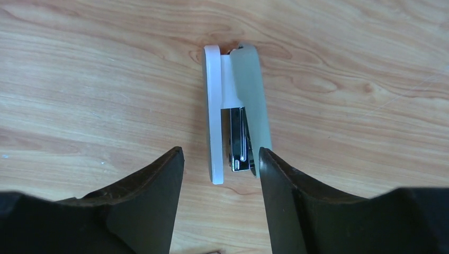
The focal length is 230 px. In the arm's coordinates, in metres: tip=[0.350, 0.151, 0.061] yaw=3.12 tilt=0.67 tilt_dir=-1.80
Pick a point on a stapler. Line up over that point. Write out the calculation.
Stapler: at (231, 69)
Going straight down, the gripper lands at: (210, 145)
Gap right in the picture ≈ 0.015 m
Gap up in the picture ≈ 0.054 m
Picture right, in the arm's axes = (cos(yaw), sin(yaw)) = (cos(3.12), sin(3.12)) = (-1.000, 0.022)
Picture up, in the arm's axes = (-sin(yaw), cos(yaw)) = (-0.022, -1.000)
Move = gap right · picture right + gap up · picture up = 0.015 · (-1.000, 0.022) + 0.054 · (-0.022, -1.000) = (-0.016, -0.054) m
Goal = tip + move = (0.350, 0.151) + (-0.016, -0.054) = (0.334, 0.097) m
Length of the move = √((-0.016)² + (-0.054)²) = 0.056 m
Lined up before moving (within 0.02 m)? 0.056 ≥ 0.02, so no
